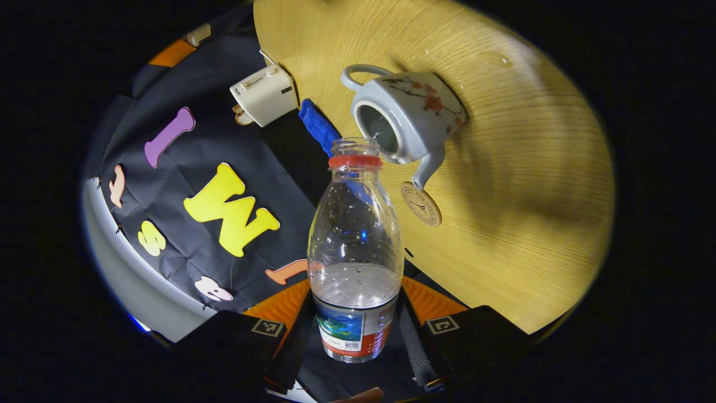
Query: If I'm looking through this camera, how far away is the coaster near column 420, row 204, in inches? Return JSON.
Result: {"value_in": 11.1}
Query: If I drew a straight line from the coaster near column 420, row 204 to the teapot near column 405, row 115, how long would it be, in inches? Return JSON.
Result: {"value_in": 9.1}
Query: So how far away from us is point column 488, row 118 in this picture, in inches? Return JSON.
Result: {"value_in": 3.3}
Query: What depth does the camera see the teapot near column 405, row 115 at, in inches? Return JSON.
Result: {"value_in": 2.8}
